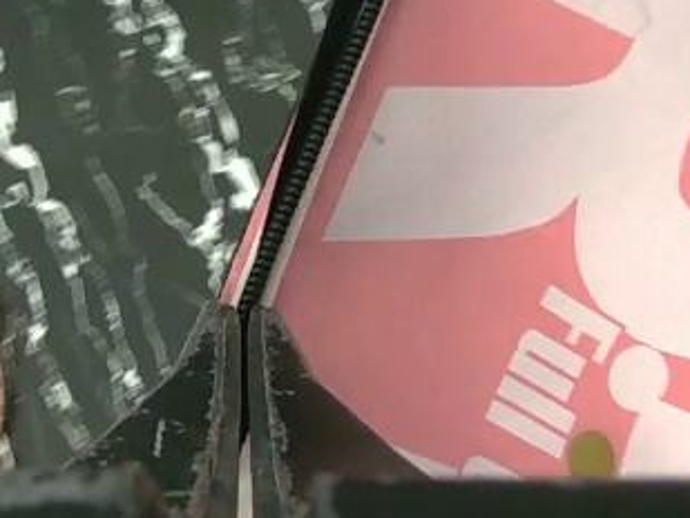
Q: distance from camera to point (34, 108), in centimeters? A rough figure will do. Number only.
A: 46
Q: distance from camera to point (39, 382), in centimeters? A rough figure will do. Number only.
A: 51
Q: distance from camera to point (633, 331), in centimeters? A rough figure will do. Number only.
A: 18
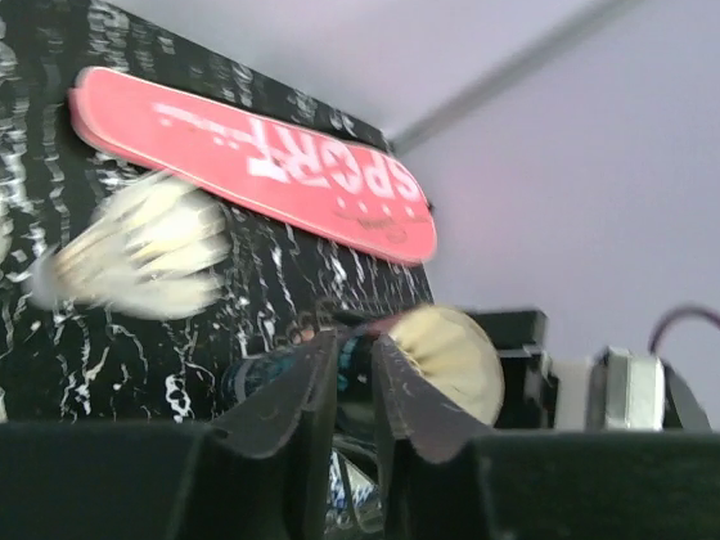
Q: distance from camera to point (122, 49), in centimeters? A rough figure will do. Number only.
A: 64
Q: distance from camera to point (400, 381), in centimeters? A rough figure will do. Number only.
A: 10
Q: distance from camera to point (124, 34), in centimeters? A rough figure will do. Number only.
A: 65
